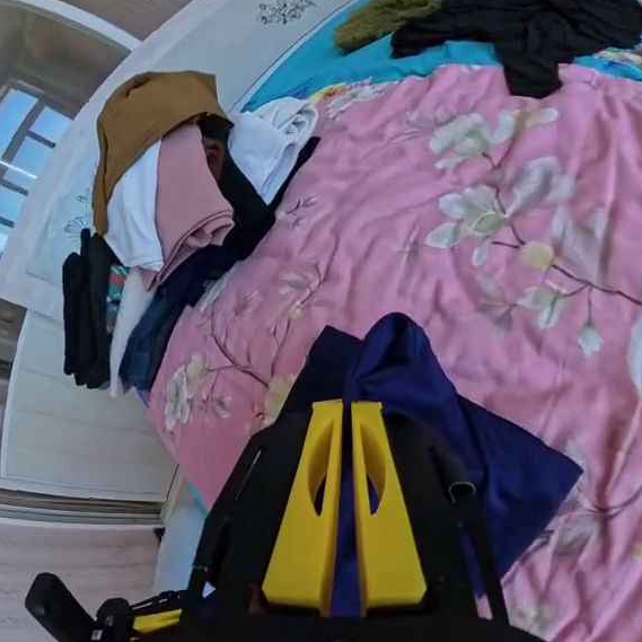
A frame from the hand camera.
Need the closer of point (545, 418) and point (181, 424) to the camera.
That would be point (545, 418).
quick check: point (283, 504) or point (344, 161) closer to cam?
Point (283, 504) is the nearer one.
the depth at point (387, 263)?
Maybe 366 mm.
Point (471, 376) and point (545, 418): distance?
It's about 75 mm.
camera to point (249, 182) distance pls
The depth is 530 mm.
